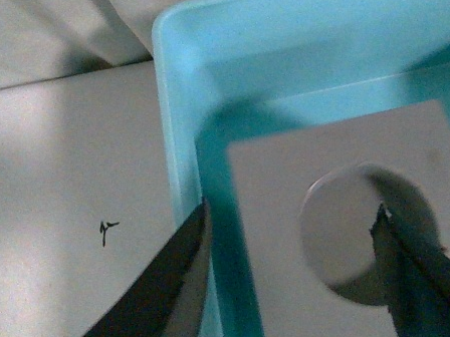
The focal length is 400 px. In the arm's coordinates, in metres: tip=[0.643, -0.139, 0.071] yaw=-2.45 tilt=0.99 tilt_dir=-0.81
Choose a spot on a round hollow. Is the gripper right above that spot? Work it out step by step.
Round hollow: at (343, 202)
Where the gripper would land: (282, 244)
Offset right in the picture: about 0.023 m
Offset up in the picture: about 0.016 m
Picture right, in the arm's axes = (cos(yaw), sin(yaw)) = (cos(-2.45), sin(-2.45)) = (-0.770, -0.638)
Picture up, in the arm's axes = (-sin(yaw), cos(yaw)) = (0.638, -0.770)
Move = offset right * picture right + offset up * picture up = 0.023 * (-0.770, -0.638) + 0.016 * (0.638, -0.770) = (-0.008, -0.027) m
Target = tip + move = (0.643, -0.139) + (-0.008, -0.027) = (0.635, -0.166) m
Length of the move = sqrt((-0.008)^2 + (-0.027)^2) = 0.028 m
Lined up (within 0.02 m)? 0.028 >= 0.02, so no
